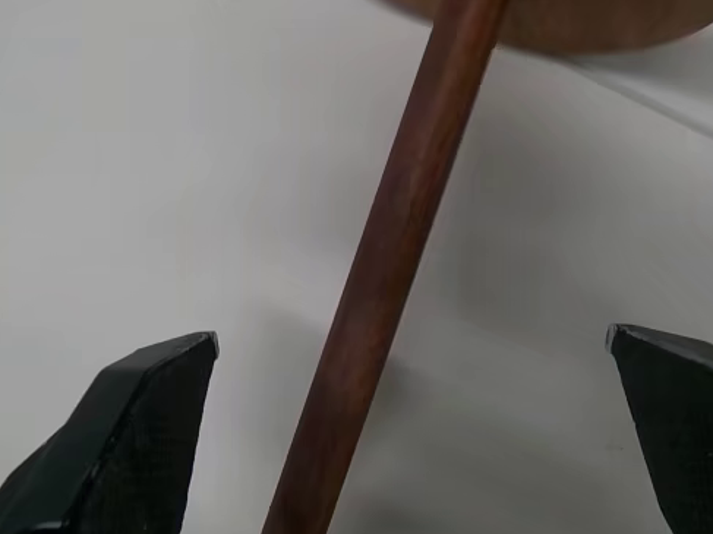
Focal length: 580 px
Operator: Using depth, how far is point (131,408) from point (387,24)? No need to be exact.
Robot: 13 cm
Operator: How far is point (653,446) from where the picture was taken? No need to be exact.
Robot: 9 cm
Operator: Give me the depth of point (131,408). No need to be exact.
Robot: 7 cm
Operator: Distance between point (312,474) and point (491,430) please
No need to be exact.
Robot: 5 cm
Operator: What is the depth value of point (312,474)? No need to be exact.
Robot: 9 cm
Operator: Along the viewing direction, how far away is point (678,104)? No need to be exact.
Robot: 16 cm
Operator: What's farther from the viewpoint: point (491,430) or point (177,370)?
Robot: Point (491,430)
